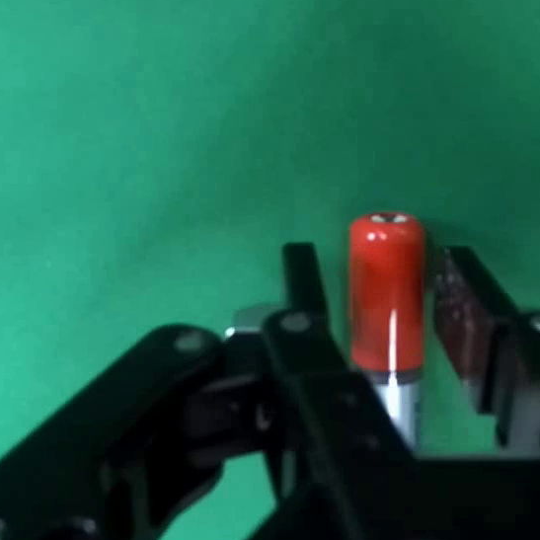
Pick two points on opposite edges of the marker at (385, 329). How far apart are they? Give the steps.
True span ≈ 1.7 cm
Opposite edges: (350, 329), (423, 331)
Span in pixels = √((423 - 350)² + (331 - 329)²) = 73 px
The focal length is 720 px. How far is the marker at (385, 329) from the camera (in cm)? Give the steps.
Depth = focal length · true span / span in pixels = 720 · 1.7 / 73 = 16.8 cm
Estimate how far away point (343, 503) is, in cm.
7.7
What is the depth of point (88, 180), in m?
0.185
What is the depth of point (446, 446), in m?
0.196
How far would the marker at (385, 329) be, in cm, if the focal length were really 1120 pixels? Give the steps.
Depth = focal length · true span / span in pixels = 1120 · 1.7 / 73 = 26.1 cm
